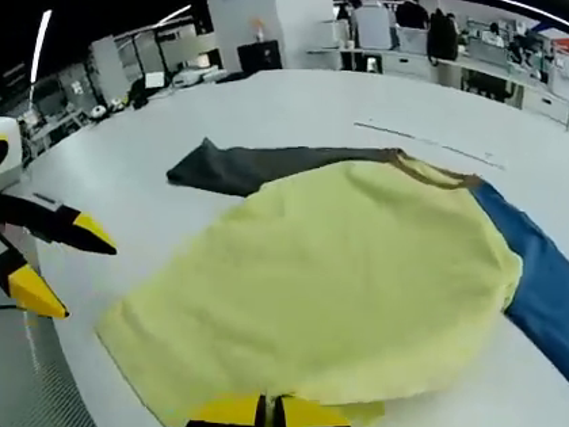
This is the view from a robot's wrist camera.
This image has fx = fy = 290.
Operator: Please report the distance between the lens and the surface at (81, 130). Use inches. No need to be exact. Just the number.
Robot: 49
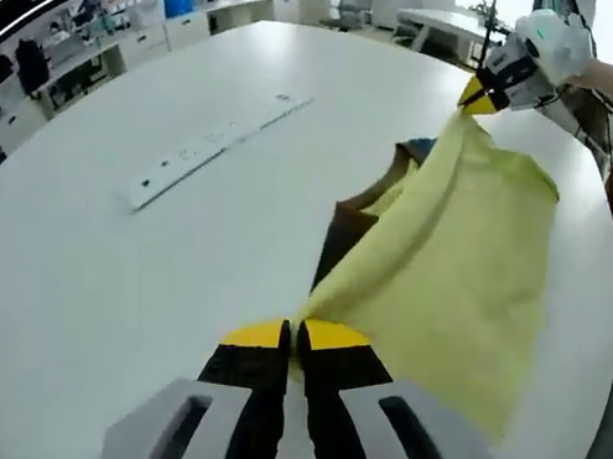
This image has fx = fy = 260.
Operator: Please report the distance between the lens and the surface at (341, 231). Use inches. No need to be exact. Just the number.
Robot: 8
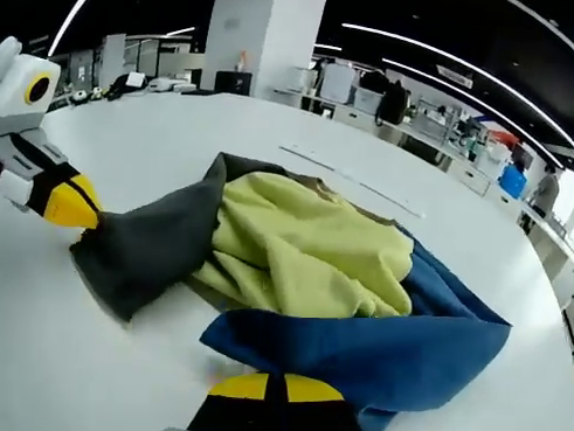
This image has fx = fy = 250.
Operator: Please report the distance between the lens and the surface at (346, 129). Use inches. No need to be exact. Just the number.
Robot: 33
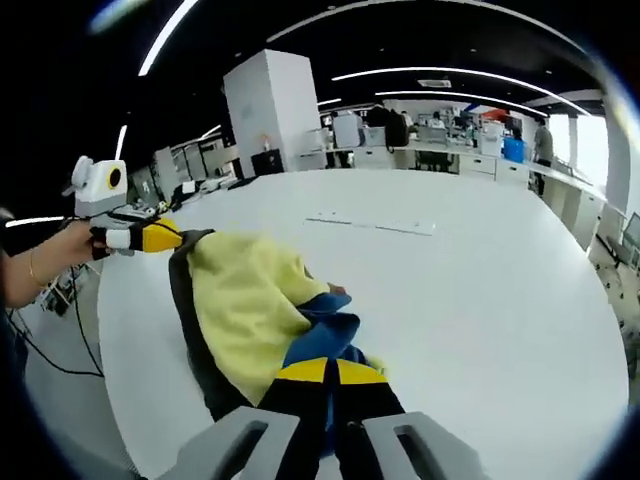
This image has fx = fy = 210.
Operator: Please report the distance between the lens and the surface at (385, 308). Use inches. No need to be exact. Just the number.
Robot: 10
